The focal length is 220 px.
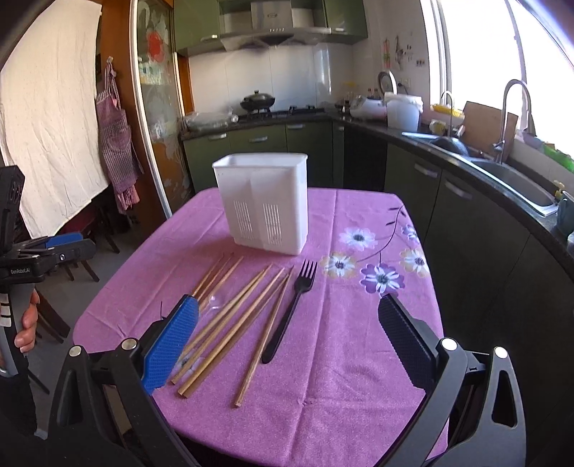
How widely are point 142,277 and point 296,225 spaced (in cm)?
30.7

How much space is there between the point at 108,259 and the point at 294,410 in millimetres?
2194

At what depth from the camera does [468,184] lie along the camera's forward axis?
0.488m

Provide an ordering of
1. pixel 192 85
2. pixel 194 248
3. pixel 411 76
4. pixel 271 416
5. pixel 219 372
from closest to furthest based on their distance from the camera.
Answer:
pixel 271 416 → pixel 219 372 → pixel 194 248 → pixel 411 76 → pixel 192 85

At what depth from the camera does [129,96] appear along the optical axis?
0.873 meters

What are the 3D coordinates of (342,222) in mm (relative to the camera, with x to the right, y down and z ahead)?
(118, -29, 446)

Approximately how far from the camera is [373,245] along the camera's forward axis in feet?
1.241

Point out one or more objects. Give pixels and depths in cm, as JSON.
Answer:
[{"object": "glossy black fork", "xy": [285, 319], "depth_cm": 27.3}, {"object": "white utensil holder", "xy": [266, 208], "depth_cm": 33.3}, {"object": "purple tablecloth", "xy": [358, 358], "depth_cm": 21.8}]

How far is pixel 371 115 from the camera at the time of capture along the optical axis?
127.2 centimetres

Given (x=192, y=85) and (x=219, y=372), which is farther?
(x=192, y=85)

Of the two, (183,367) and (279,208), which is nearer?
(183,367)

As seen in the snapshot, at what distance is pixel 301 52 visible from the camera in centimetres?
168.1

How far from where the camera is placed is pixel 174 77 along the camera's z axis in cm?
138.7

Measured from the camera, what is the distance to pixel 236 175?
316mm

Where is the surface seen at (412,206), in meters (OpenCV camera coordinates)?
(0.555, -0.133, 0.845)

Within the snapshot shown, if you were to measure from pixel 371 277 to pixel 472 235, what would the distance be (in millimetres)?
493

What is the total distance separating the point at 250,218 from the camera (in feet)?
1.177

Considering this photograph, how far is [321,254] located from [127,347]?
33.5cm
